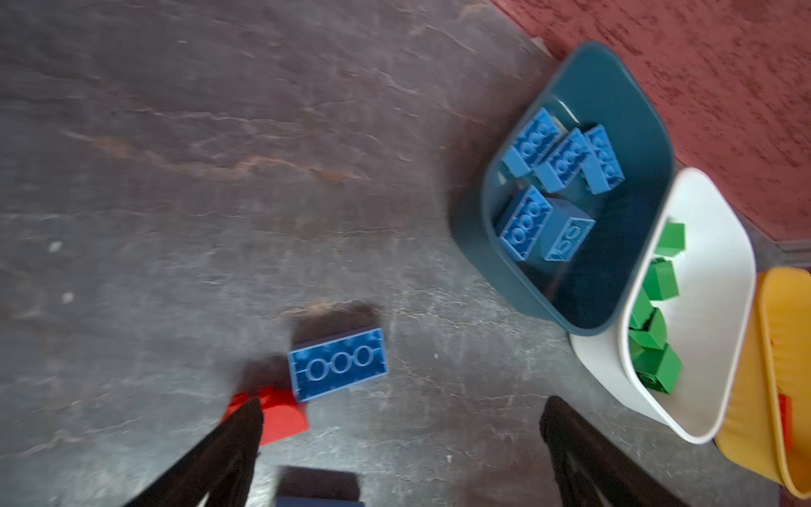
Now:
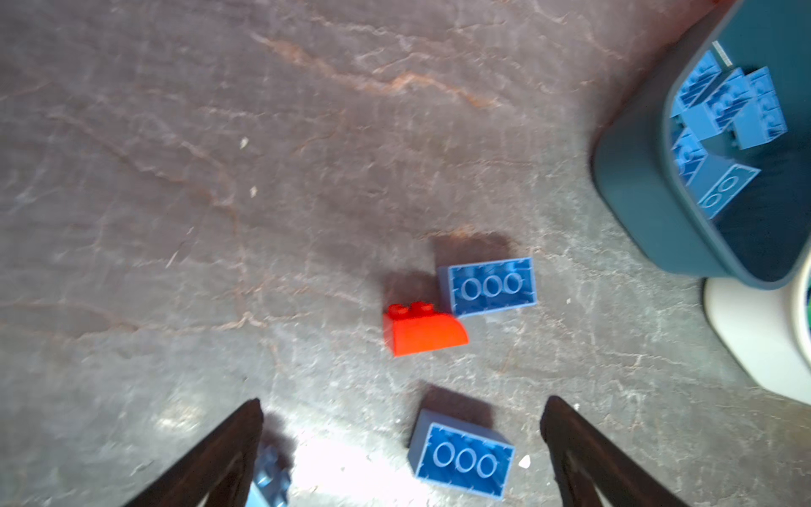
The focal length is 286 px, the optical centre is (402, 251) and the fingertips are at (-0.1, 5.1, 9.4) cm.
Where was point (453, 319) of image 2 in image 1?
[292, 407]
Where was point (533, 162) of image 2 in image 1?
[394, 227]
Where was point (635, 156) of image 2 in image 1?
[472, 225]
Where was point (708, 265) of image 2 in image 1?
[544, 315]
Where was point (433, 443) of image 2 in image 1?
out of view
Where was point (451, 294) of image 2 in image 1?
[293, 379]
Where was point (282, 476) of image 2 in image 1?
out of view
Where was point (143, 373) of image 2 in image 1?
out of view
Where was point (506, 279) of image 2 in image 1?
[356, 353]
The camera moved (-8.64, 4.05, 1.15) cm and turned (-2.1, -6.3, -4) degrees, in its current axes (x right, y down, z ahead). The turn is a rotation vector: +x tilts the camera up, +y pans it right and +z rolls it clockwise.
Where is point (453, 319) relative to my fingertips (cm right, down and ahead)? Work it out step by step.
Match in image 1: (292, 407)
Lens distortion: small
Corrected for the turn = (292, 407) rotated by (2.1, 6.3, 4) degrees = (319, 382)
Disparity in x = 319 − 453 = -134 px
Pixels from centre = 319 − 402 = -83 px
Depth = (focal length × move right − pixels from centre × move ahead) ÷ disparity = (286 × (-8.64) − (-83) × 1.15) ÷ (-134) = (-2471.04 − (-95.45)) ÷ (-134) = -2375.59 ÷ (-134) = 17.7 cm
Right of the camera ≈ 3.1 cm
Down from the camera ≈ 3.9 cm
From the fingertips = (right, down, depth) − fingertips = (3.1, 3.9, 17.7) − (-0.1, 5.1, 9.4) = (3.2, -1.2, 8.3) cm
If I closed now, would that point be between the fingertips? no
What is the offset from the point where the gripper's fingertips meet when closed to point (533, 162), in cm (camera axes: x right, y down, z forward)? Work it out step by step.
Match in image 1: (394, 227)
Lens distortion: small
Corrected for the turn = (394, 227) rotated by (2.1, 6.3, 4) degrees = (428, 217)
Disparity in x = 428 − 533 = -105 px
Pixels from centre = 428 − 402 = 26 px
Depth = (focal length × move right − pixels from centre × move ahead) ÷ disparity = (286 × (-8.64) − 26 × 1.15) ÷ (-105) = (-2471.04 − 29.9) ÷ (-105) = -2500.94 ÷ (-105) = 23.8 cm
Right of the camera ≈ 10.9 cm
Down from the camera ≈ -7.0 cm
From the fingertips = (right, down, depth) − fingertips = (10.9, -7.0, 23.8) − (-0.1, 5.1, 9.4) = (11.0, -12.1, 14.4) cm
If I closed now, would that point be between the fingertips? no
